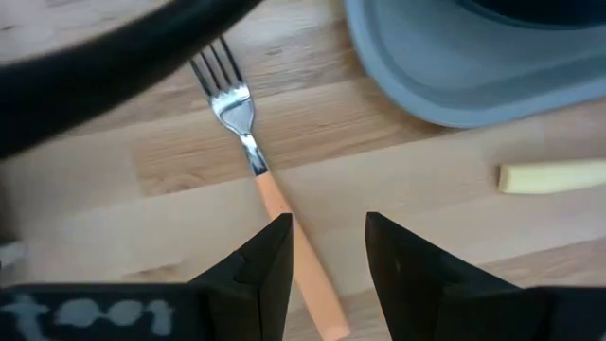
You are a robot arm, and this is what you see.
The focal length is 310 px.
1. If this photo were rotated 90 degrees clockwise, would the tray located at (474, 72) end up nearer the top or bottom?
bottom
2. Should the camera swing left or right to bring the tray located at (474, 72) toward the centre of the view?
right
